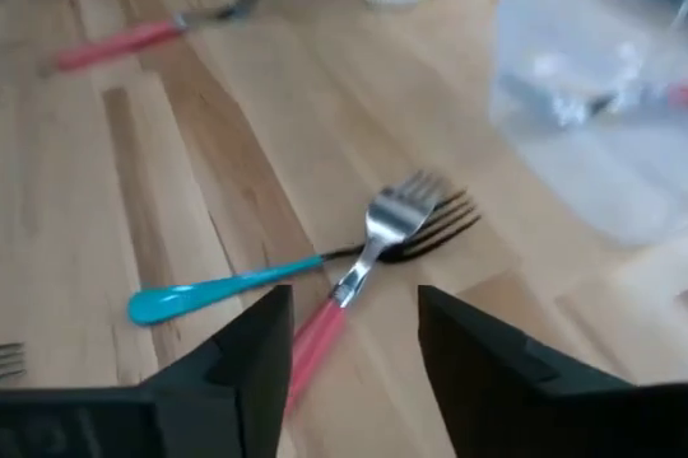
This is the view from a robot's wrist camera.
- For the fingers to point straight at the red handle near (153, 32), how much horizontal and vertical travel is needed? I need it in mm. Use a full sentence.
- The alignment correction needed for the red handle near (153, 32) in the gripper frame is 147 mm left and 89 mm up.
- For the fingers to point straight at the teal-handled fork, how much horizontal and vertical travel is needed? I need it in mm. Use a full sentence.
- The alignment correction needed for the teal-handled fork in the gripper frame is 89 mm left and 49 mm down.
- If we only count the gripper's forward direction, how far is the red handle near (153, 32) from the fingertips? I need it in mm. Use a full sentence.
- Only counting the approach direction, the red handle near (153, 32) is forward of the fingertip plane by 274 mm.
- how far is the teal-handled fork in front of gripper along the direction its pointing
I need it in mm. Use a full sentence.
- The forward distance from the fingertips along the approach axis to the teal-handled fork is 79 mm.
